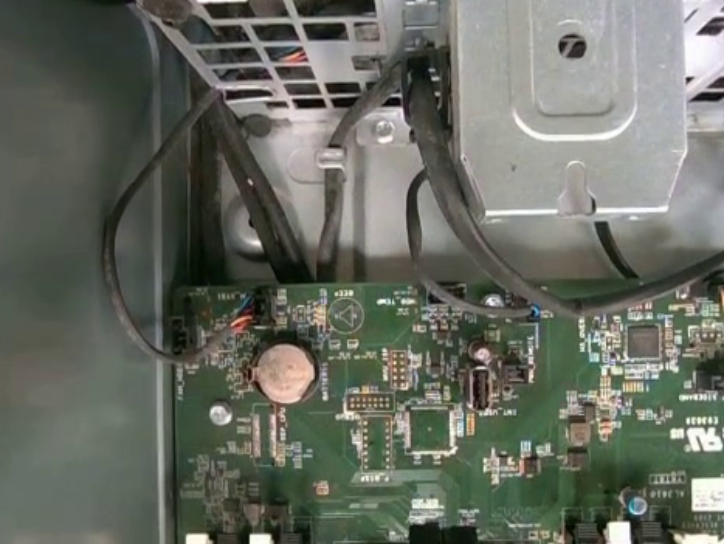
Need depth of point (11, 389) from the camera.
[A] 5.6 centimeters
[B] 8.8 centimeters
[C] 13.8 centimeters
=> [C]
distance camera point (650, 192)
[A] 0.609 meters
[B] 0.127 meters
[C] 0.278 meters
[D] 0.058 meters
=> [B]
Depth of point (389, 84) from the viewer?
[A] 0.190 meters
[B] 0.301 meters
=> [A]
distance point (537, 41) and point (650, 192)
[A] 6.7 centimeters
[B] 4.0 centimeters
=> [B]
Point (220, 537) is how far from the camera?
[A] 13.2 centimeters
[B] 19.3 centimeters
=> [B]
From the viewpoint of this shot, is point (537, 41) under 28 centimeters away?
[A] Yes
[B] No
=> [A]
